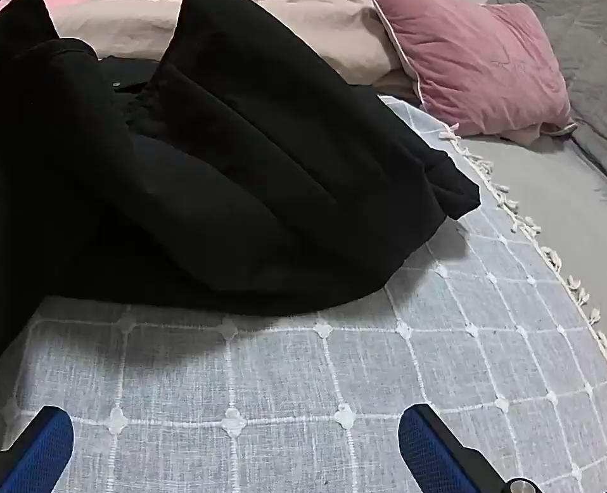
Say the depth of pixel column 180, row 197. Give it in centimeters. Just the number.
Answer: 18.7
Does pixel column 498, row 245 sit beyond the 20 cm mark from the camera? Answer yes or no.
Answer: yes
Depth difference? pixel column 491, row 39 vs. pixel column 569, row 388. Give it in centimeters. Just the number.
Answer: 49.9
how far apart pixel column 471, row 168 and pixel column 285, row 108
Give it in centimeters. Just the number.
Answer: 47.9
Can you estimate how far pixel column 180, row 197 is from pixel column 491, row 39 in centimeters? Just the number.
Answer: 95.4
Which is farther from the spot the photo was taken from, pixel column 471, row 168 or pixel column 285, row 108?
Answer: pixel column 471, row 168
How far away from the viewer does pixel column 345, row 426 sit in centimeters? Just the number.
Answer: 22.0
